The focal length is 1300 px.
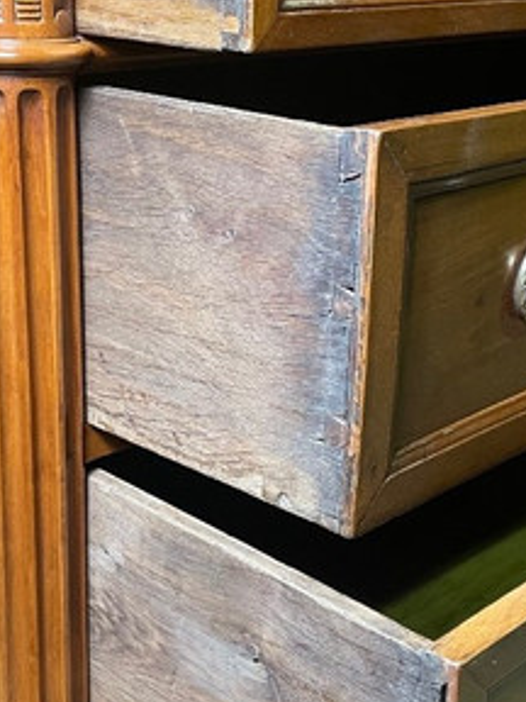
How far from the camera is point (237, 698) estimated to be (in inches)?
24.2

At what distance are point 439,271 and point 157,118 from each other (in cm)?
14

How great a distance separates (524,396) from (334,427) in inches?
5.9

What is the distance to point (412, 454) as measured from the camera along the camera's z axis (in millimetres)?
583

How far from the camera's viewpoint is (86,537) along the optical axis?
2.25 ft

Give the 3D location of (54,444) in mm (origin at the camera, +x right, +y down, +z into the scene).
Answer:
(-105, 47, 656)

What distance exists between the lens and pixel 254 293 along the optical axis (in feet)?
1.82

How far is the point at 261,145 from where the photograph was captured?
53 centimetres

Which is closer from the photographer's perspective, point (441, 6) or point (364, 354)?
point (364, 354)

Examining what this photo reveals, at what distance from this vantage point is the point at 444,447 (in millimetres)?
603

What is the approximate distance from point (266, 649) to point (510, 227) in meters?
0.22

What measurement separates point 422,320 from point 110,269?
6.3 inches

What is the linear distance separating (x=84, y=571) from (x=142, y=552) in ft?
0.18

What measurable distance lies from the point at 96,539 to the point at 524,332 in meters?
0.25

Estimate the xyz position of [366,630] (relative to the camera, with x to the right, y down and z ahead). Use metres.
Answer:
(0.04, 0.11, 0.53)

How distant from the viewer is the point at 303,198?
522mm

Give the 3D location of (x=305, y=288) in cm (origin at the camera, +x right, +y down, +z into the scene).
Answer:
(2, -3, 53)

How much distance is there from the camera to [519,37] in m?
1.05

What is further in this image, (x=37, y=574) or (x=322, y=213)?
(x=37, y=574)

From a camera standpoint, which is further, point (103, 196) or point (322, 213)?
point (103, 196)

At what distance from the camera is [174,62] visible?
64cm
